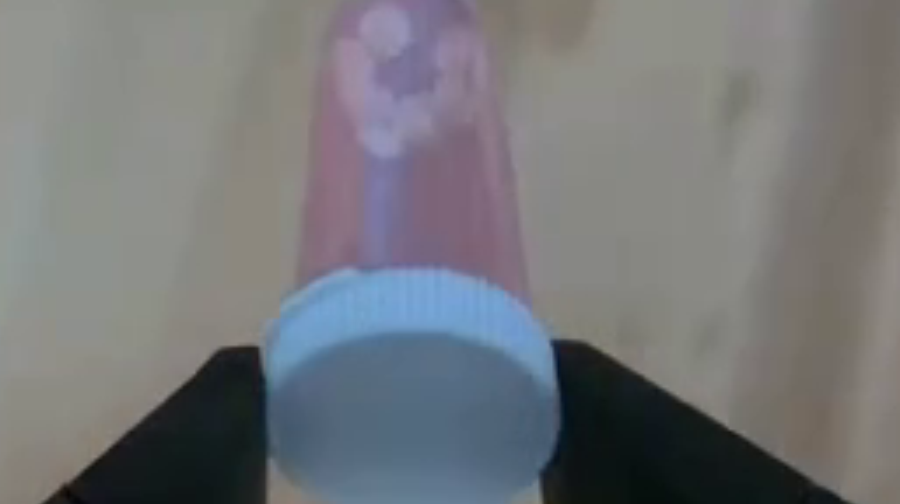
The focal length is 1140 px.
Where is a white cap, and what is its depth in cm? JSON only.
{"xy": [407, 351], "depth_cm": 9.3}
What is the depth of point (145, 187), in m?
0.208
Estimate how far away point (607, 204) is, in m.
0.359
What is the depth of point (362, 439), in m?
0.095
